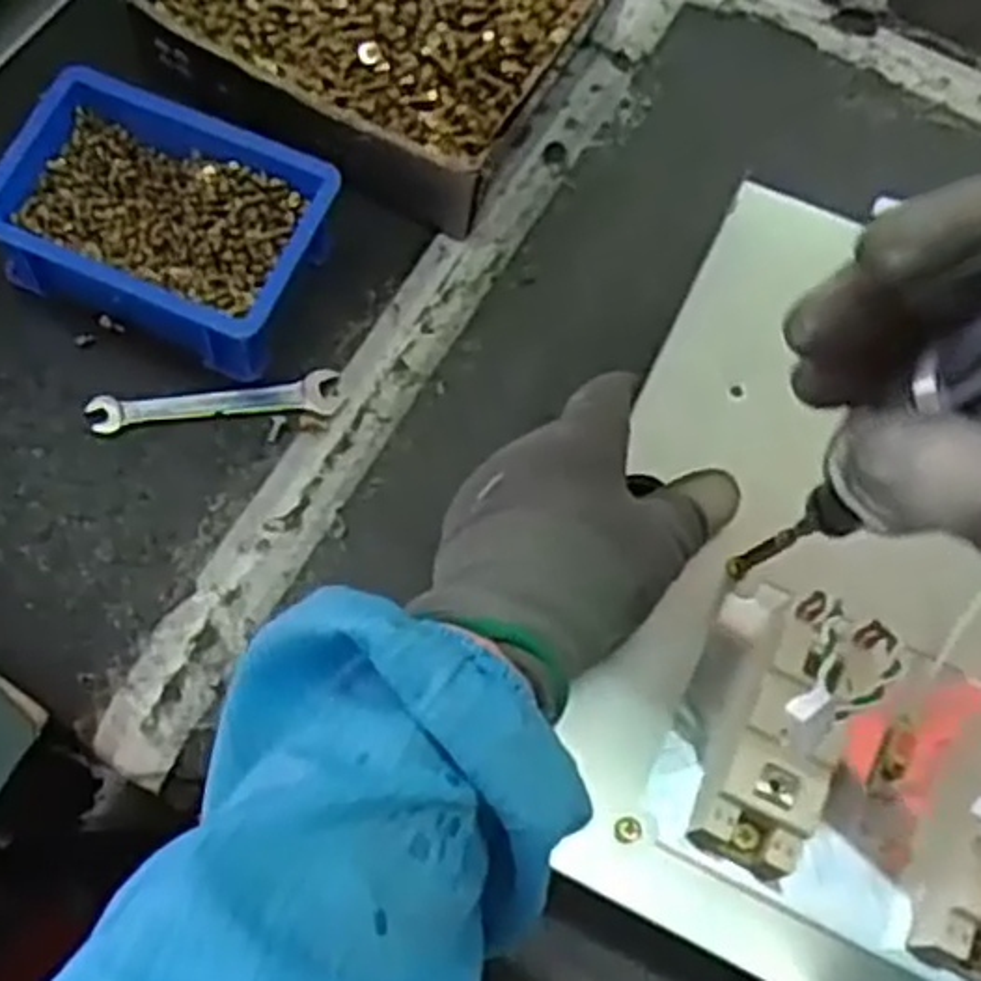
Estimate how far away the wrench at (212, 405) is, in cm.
56.3
